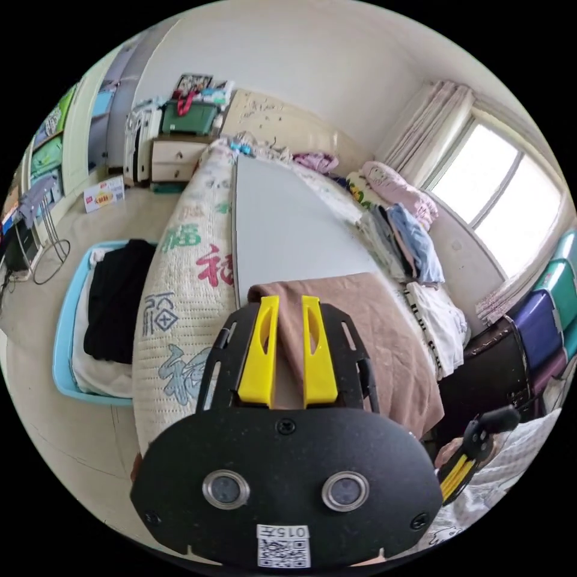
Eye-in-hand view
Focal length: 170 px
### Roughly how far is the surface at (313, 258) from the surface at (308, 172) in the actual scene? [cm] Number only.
152

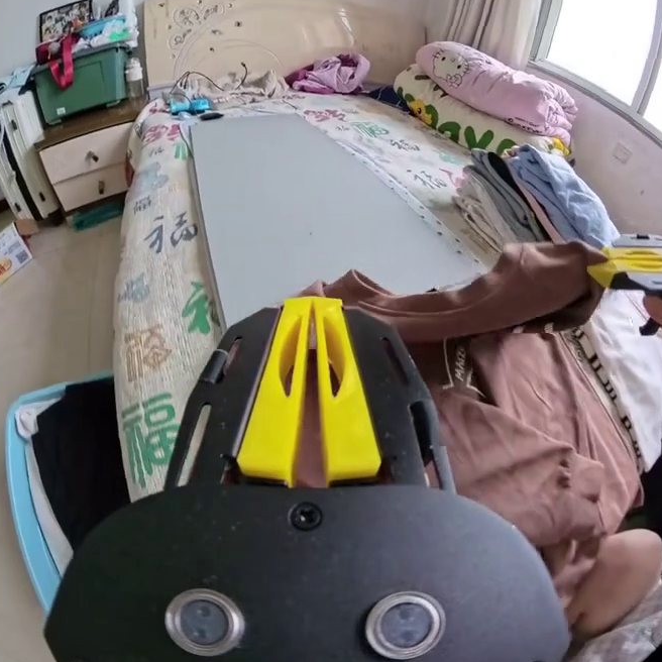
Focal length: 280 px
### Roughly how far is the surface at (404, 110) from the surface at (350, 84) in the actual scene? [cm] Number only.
39

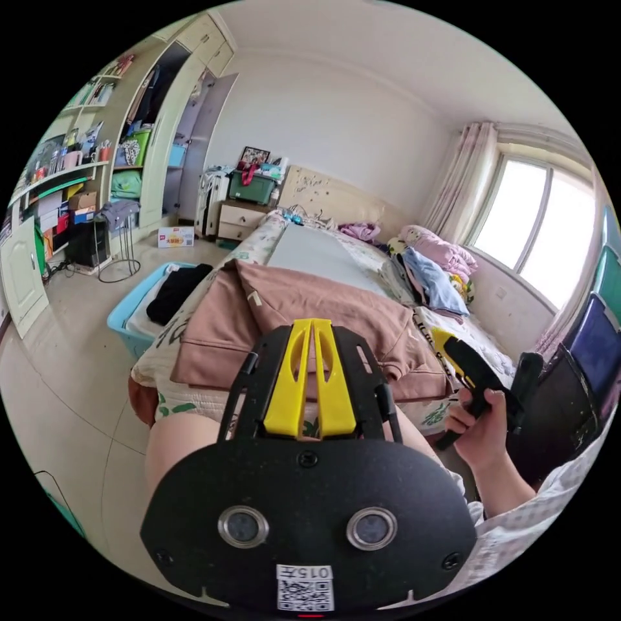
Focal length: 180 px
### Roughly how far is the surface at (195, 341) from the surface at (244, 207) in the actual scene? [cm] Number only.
203

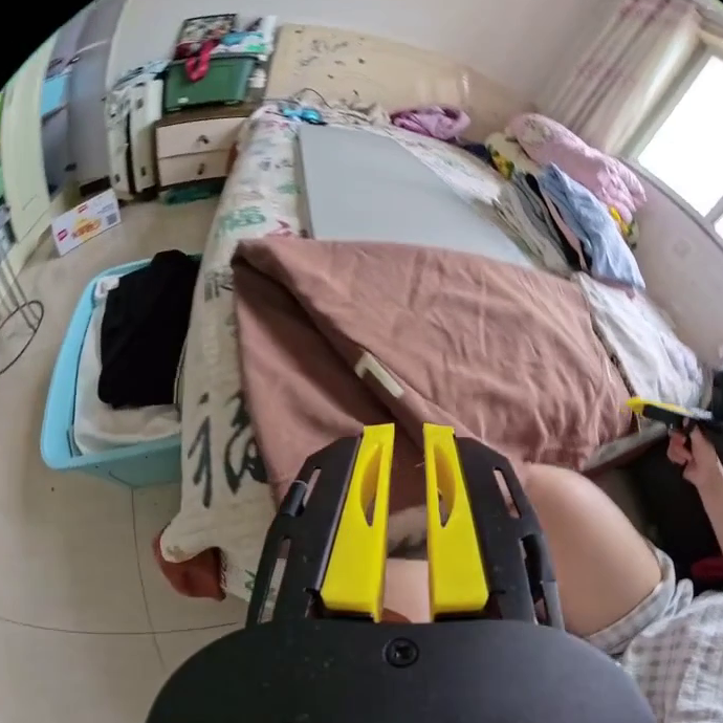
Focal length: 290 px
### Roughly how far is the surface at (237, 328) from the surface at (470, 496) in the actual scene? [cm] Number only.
31

